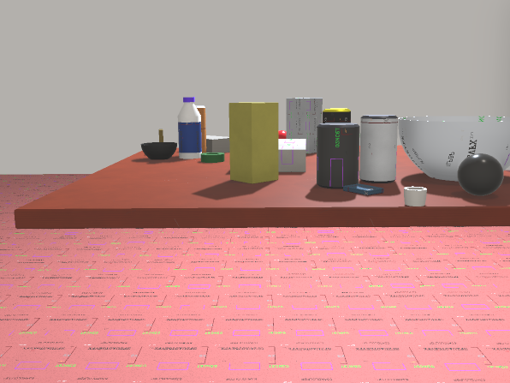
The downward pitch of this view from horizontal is 11 deg.
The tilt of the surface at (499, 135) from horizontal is 83 deg.
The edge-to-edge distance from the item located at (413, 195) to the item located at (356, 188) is 7.0 centimetres.
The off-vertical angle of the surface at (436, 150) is 22 deg.
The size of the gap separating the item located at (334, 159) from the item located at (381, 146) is 2.5 centimetres.
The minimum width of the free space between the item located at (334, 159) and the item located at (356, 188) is 0.6 centimetres.
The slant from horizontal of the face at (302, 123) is 90 deg.
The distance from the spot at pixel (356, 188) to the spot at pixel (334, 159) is 6.7 centimetres.
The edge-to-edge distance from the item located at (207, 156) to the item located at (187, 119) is 4.7 centimetres.
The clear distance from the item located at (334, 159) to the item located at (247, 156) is 8.6 centimetres.
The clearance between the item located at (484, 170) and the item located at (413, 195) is 8.6 centimetres.
